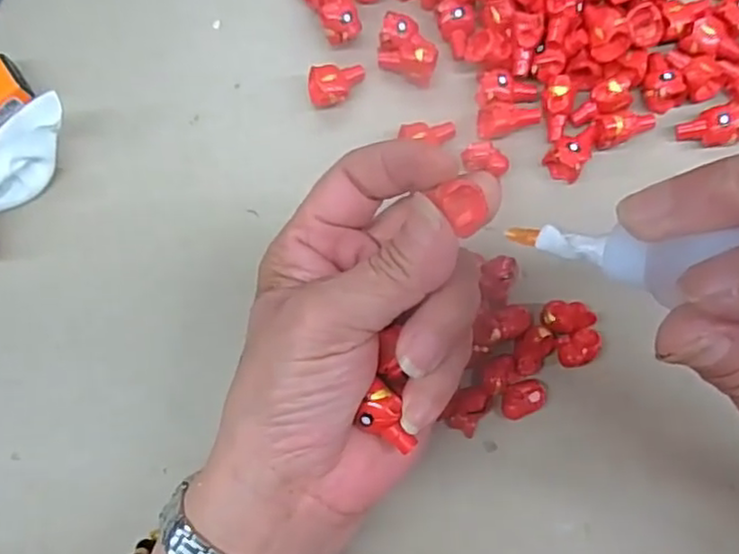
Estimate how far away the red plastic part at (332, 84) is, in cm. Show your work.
Edge pixels: (307, 79), (363, 79)
Physical size ≈ 2.6 cm
Apparent size = 363 - 307 = 56 px
Focal length ≈ 660 px
Depth = focal length * physical size / apparent size = 660 * 2.6 / 56 = 30.6 cm
